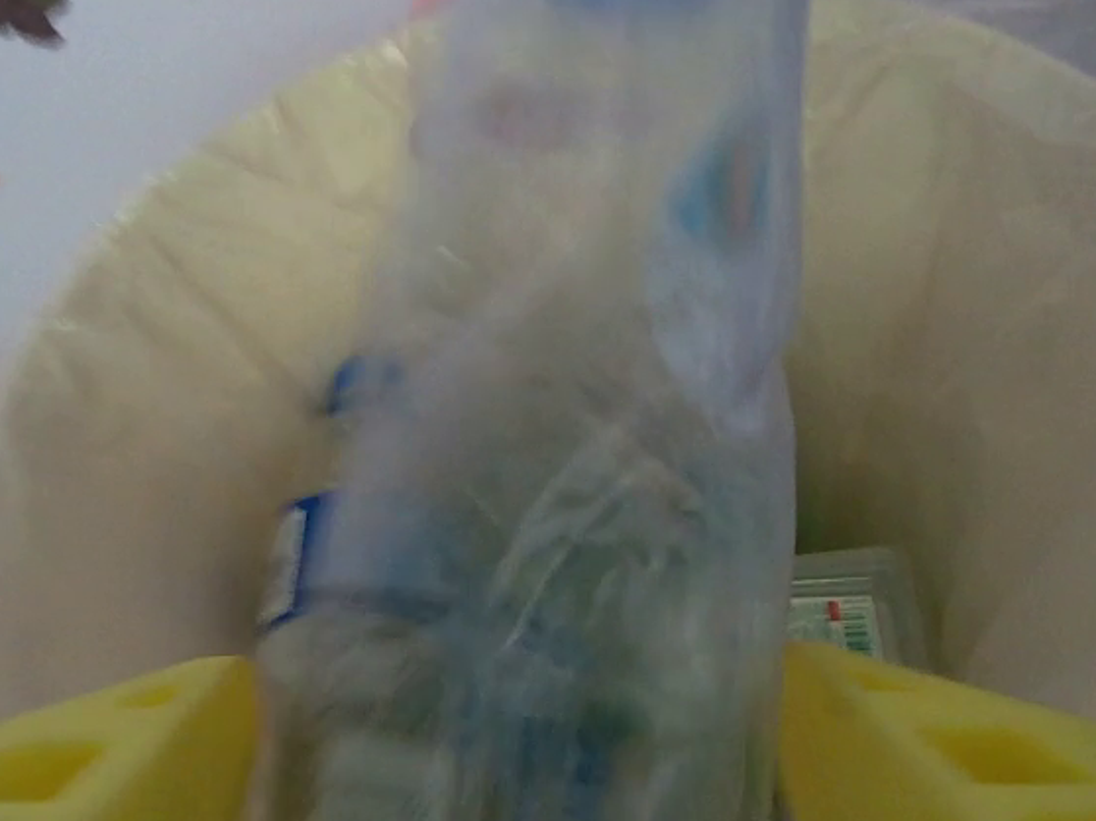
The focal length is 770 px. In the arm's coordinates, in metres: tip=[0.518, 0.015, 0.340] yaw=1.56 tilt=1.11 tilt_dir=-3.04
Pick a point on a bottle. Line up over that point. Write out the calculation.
Bottle: pixel (537, 633)
Where the gripper would land: (522, 701)
Error right in the image ≈ 0.002 m
Error up in the image ≈ 0.008 m
Image right, in the arm's axes = (cos(yaw), sin(yaw)) = (cos(1.56), sin(1.56)) = (0.011, 1.000)
Image up, in the arm's axes = (-sin(yaw), cos(yaw)) = (-1.000, 0.011)
Move = error right × image right + error up × image up = 0.002 × (0.011, 1.000) + 0.008 × (-1.000, 0.011) = (-0.008, 0.002) m
New position = tip + move = (0.518, 0.015) + (-0.008, 0.002) = (0.510, 0.017) m
Distance to move = √((-0.008)² + 0.002²) = 0.008 m
Lined up before moving (within 0.02 m)? 0.008 < 0.02, so yes
